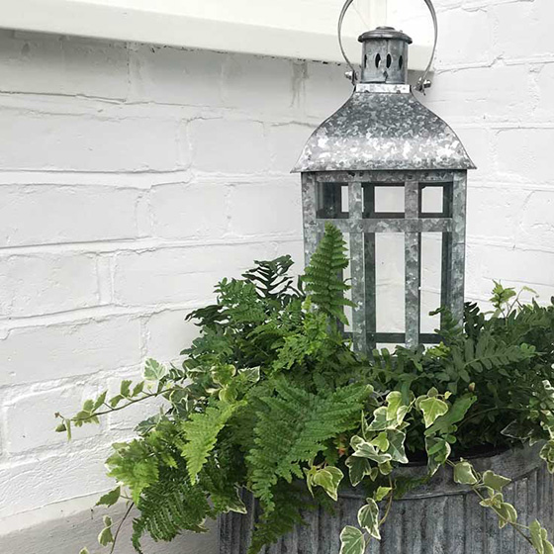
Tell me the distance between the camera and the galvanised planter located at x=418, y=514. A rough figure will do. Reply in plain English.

Looking through the camera, the galvanised planter located at x=418, y=514 is about 1.4 m away.

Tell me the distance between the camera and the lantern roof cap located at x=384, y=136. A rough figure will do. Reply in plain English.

Looking through the camera, the lantern roof cap located at x=384, y=136 is about 1.5 m away.

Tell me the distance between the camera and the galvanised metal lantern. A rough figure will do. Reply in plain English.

Looking through the camera, the galvanised metal lantern is about 1.5 m away.

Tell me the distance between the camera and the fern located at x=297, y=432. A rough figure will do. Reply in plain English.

Looking through the camera, the fern located at x=297, y=432 is about 1.4 m away.

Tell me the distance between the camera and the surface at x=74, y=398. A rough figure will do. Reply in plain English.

Looking through the camera, the surface at x=74, y=398 is about 1.7 m away.

